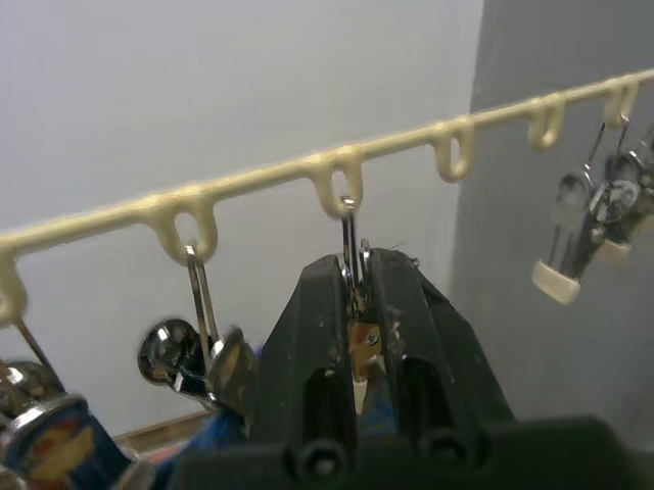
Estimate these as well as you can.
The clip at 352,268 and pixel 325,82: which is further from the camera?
pixel 325,82
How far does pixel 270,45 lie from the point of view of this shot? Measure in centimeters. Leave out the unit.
61.7
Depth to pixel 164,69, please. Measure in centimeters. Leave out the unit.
58.5
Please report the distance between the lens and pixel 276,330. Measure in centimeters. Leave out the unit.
7.7
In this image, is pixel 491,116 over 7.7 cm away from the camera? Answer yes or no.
yes
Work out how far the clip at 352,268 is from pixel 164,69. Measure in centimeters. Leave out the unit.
60.0
